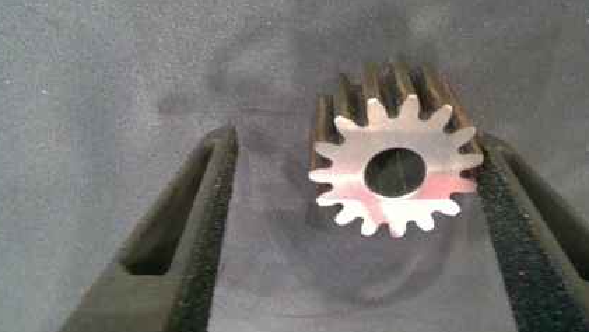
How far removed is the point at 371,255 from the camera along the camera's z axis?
0.526 ft

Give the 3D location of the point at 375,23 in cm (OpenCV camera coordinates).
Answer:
(2.1, -3.6, 11.4)

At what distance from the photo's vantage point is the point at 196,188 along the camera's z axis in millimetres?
102

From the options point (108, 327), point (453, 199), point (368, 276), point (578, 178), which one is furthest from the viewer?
point (368, 276)

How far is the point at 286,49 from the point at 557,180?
0.309ft

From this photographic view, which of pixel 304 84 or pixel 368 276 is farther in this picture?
pixel 368 276

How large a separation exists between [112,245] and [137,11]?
0.279 ft

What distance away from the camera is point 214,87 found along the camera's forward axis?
0.13m

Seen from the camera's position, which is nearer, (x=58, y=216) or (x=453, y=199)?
(x=453, y=199)

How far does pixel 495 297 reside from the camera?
0.17 m

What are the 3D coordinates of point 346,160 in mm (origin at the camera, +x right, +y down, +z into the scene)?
(12, -1, 107)

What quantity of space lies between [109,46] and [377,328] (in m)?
0.14

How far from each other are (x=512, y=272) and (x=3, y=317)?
0.627 feet

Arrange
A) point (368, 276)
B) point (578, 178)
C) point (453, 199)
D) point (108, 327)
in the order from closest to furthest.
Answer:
point (108, 327), point (453, 199), point (578, 178), point (368, 276)

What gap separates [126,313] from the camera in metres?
0.07

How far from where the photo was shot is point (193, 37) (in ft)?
0.39

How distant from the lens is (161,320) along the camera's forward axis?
0.07 m

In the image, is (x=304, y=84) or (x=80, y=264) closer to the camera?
(x=304, y=84)

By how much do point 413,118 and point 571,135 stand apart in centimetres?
6.3

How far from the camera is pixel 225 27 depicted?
116 millimetres

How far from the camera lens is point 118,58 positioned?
0.401 ft

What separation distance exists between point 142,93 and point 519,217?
3.97 inches

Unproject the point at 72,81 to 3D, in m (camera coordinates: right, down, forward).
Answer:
(-0.061, -0.023, 0.127)
